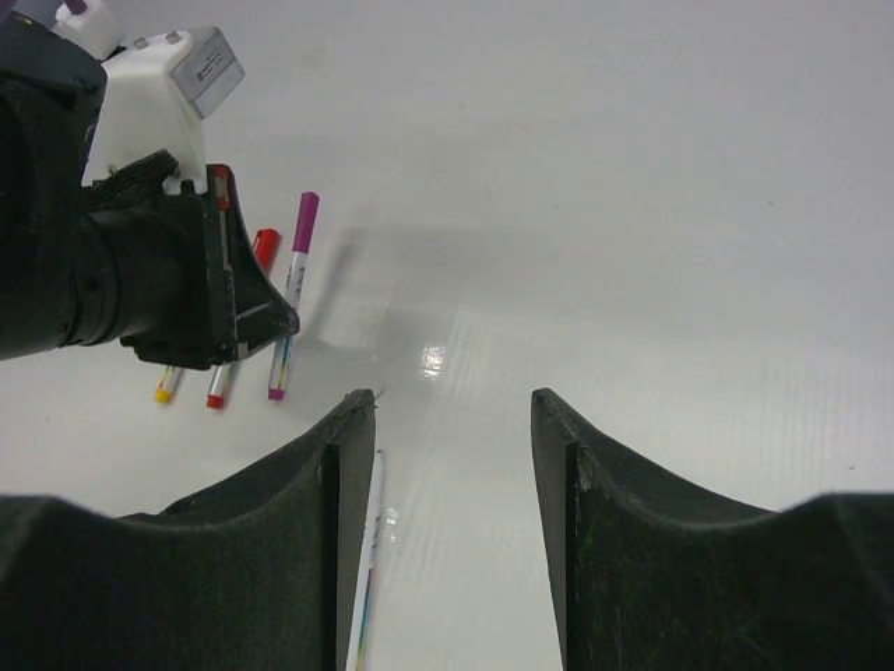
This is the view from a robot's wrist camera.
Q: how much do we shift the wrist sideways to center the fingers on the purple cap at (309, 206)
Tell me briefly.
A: Close to 10.0 cm to the left.
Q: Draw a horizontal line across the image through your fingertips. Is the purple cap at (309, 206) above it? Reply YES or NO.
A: YES.
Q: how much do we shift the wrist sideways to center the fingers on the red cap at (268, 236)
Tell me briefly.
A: Close to 14.0 cm to the left.
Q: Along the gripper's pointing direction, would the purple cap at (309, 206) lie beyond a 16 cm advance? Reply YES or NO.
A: YES
